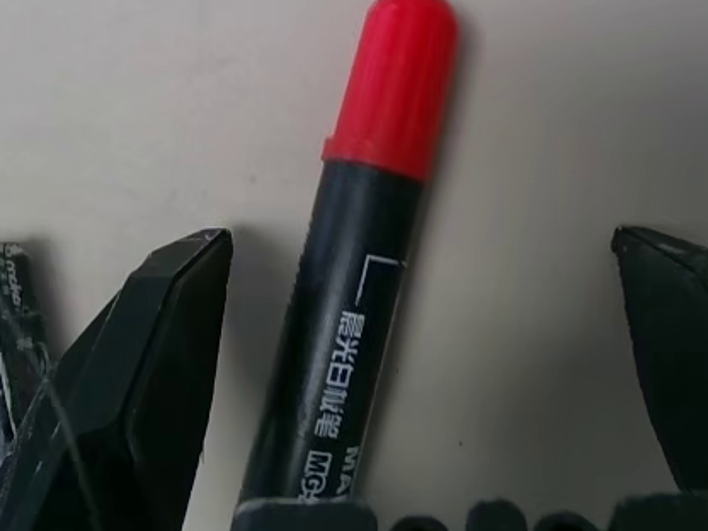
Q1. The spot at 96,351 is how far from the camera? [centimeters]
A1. 8.4 centimeters

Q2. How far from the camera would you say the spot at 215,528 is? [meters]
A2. 0.130 meters

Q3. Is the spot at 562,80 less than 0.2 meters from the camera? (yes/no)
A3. yes

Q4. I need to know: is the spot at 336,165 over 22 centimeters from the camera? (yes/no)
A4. no

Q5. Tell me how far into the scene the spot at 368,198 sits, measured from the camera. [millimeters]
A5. 111 millimeters

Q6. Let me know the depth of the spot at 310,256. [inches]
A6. 4.5 inches

